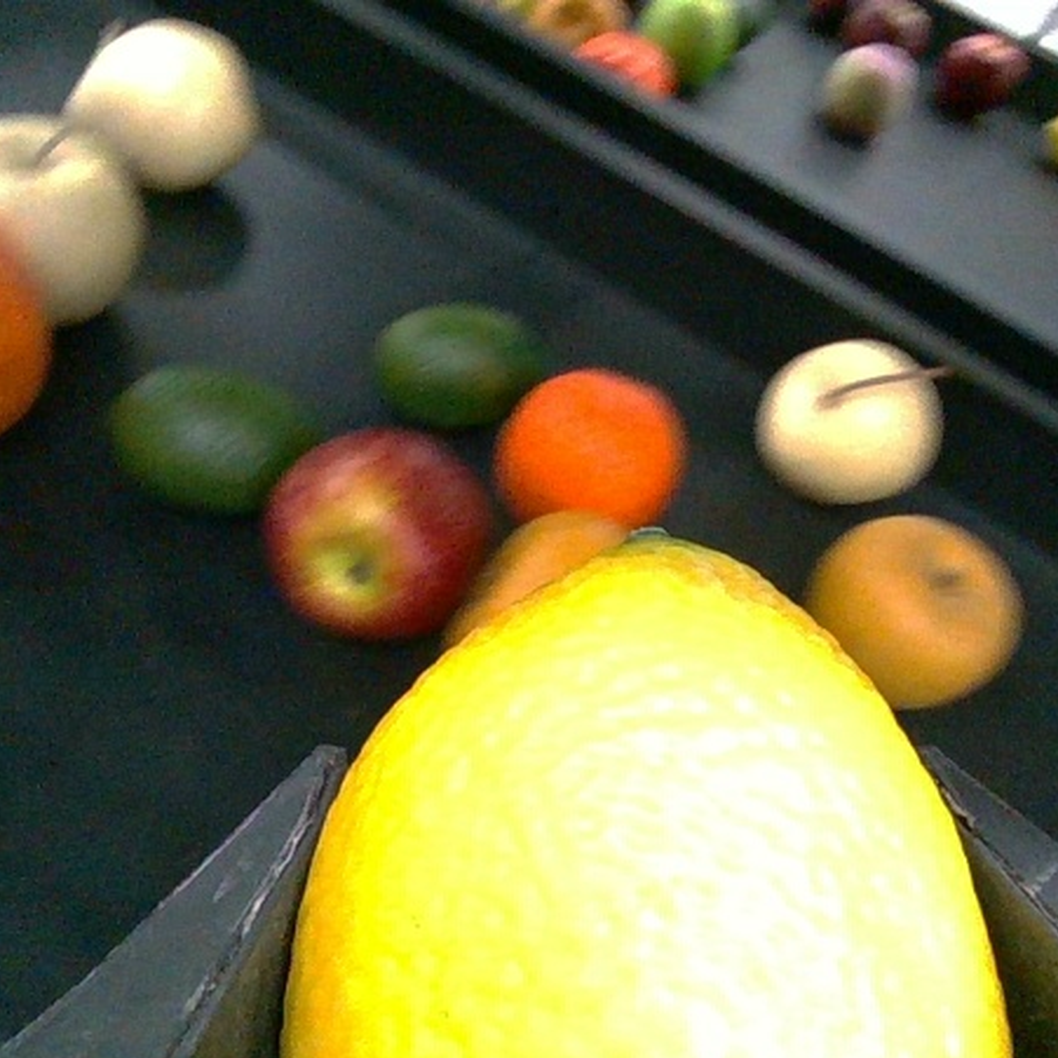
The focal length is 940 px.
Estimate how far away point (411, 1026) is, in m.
0.065
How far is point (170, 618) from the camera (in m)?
0.358
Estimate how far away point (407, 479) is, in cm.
34.8
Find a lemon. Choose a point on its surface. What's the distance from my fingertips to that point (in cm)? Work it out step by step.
Where the fingertips would meet: pixel (615, 784), depth ≈ 10.0 cm
Lemon: pixel (648, 869), depth ≈ 6.5 cm
Forward = object depth - fingertip depth = 6.5 - 10.0 = -3.5 cm
Right of the fingertips ≈ 0.0 cm
Down from the fingertips ≈ -0.2 cm
Distance = √(forward² + right² + down²) = √((-3.5)² + 0.0² + (-0.2)²) = 3.5 cm
